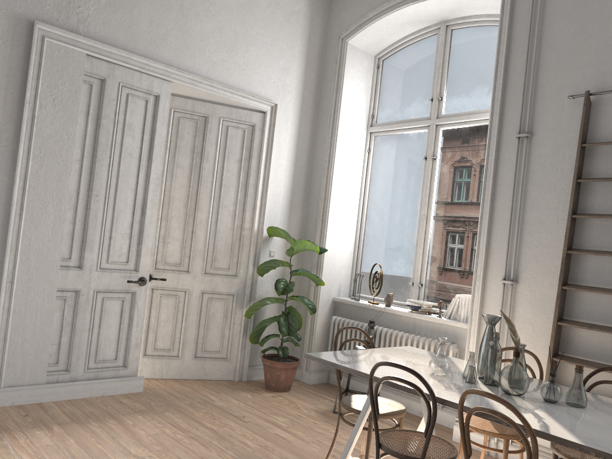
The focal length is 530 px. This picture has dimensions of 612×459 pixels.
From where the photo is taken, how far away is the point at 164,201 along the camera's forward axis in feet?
17.2

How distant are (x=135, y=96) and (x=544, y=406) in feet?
12.9

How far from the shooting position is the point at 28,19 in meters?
4.00

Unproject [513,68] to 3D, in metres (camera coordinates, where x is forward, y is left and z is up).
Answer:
(4.33, -1.70, 1.35)

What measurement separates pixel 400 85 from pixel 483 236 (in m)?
2.26

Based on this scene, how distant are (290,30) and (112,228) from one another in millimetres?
2862

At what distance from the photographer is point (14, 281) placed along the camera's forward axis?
13.2 ft

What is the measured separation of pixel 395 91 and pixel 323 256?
79.1 inches

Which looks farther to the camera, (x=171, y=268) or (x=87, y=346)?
(x=171, y=268)

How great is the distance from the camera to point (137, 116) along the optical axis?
4.66 m

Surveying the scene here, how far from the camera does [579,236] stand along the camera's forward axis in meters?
3.82

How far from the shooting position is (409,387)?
9.08ft

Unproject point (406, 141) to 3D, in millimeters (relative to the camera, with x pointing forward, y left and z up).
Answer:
(5697, -1083, 990)

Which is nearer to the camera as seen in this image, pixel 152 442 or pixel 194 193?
pixel 152 442

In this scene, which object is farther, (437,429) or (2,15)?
(437,429)

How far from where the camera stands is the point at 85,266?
4.41 m

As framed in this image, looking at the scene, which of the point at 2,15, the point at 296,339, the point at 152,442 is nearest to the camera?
the point at 152,442

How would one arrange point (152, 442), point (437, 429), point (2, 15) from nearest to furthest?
point (152, 442) < point (2, 15) < point (437, 429)

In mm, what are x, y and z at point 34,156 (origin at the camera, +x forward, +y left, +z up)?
(4087, 2090, 600)

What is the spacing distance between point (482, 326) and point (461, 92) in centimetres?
235

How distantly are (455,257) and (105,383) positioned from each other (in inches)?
133

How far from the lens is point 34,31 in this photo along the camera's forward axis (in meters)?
3.99

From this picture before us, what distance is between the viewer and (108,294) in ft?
15.0
